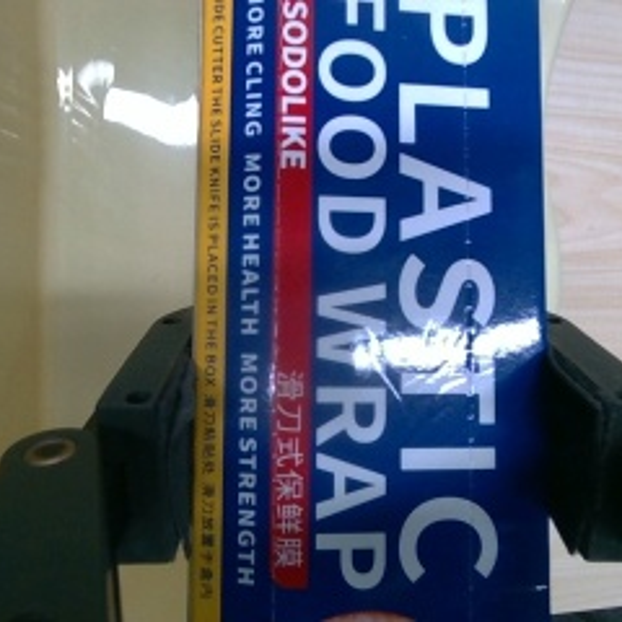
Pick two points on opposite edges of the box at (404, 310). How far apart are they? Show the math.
Actual size: about 5.3 cm
Edges: (198, 310), (542, 310)
Size in the image = 542 - 198 = 344 px
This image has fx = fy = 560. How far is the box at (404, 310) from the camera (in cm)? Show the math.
Distance = focal length * actual size / size in the image = 560 * 5.3 / 344 = 8.6 cm
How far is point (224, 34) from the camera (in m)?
0.086
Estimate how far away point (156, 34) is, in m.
0.244
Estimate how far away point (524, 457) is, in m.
0.083
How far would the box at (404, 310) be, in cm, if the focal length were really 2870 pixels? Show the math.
Distance = focal length * actual size / size in the image = 2870 * 5.3 / 344 = 44.2 cm
